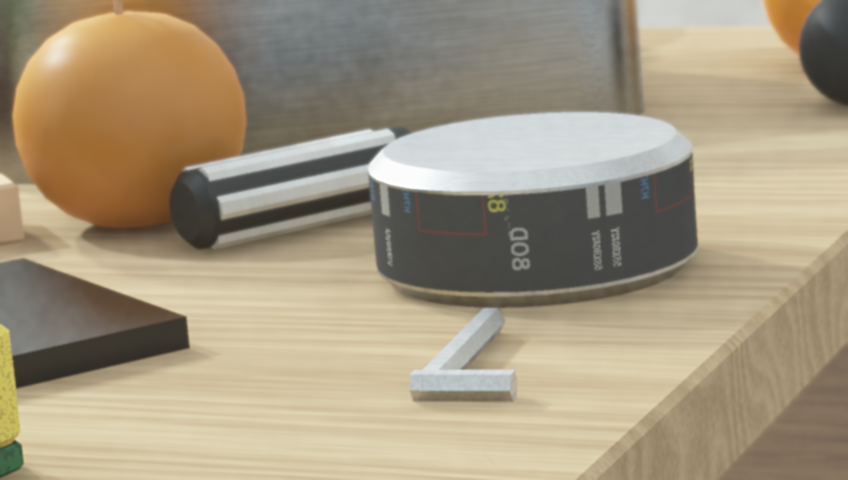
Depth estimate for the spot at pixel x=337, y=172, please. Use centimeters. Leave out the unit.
79.0
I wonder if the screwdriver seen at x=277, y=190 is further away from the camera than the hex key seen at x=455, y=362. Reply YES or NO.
YES
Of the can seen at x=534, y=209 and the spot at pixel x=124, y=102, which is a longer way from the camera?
spot at pixel x=124, y=102
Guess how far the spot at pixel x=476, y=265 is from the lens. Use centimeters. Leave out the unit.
68.4
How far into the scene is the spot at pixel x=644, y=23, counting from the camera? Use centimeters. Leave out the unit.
383.5
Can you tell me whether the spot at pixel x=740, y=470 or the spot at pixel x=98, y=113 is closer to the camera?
spot at pixel x=98, y=113
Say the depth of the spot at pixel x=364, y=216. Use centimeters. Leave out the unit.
80.8
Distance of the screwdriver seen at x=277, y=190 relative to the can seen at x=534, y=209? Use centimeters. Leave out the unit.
12.1
